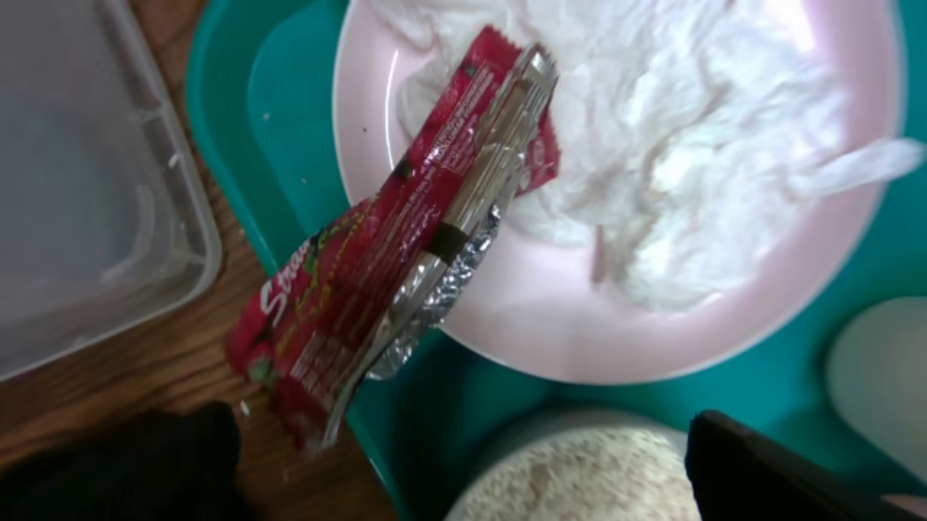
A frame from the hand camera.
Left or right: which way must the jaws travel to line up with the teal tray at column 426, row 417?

left

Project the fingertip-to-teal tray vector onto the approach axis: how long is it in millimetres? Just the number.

71

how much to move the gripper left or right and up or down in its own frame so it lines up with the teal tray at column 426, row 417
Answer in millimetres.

14 left and 67 down

